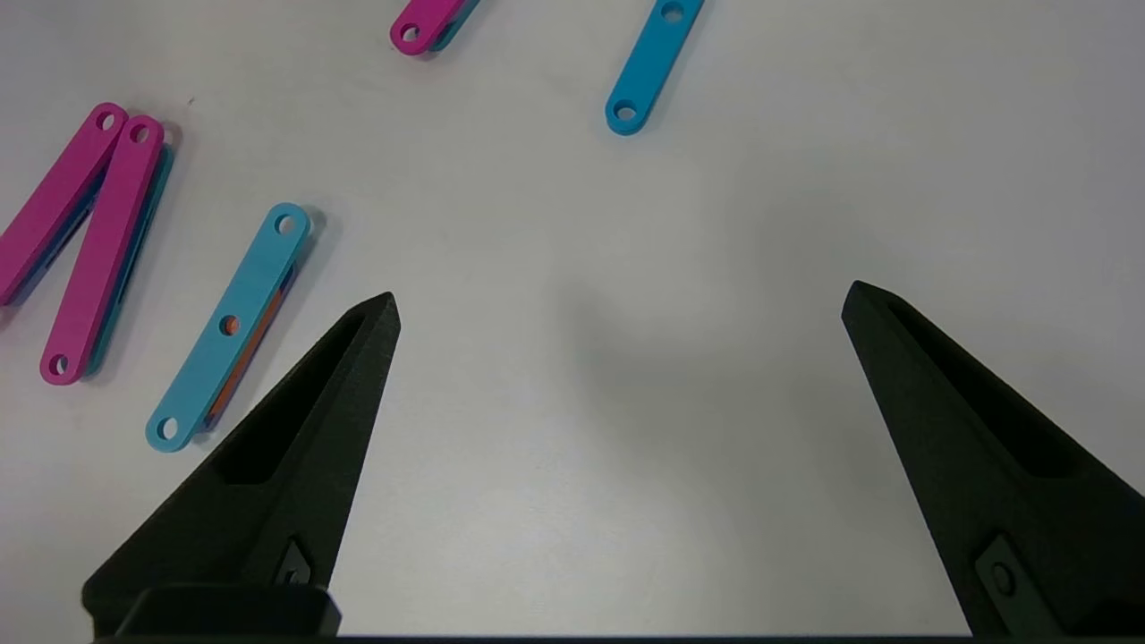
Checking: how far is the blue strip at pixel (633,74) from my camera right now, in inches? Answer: 9.8 inches
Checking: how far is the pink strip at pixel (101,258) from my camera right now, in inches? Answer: 10.3 inches
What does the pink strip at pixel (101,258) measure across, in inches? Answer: 0.8 inches
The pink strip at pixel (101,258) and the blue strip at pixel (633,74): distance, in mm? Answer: 253 millimetres
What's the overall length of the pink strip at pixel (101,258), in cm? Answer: 12.8 centimetres
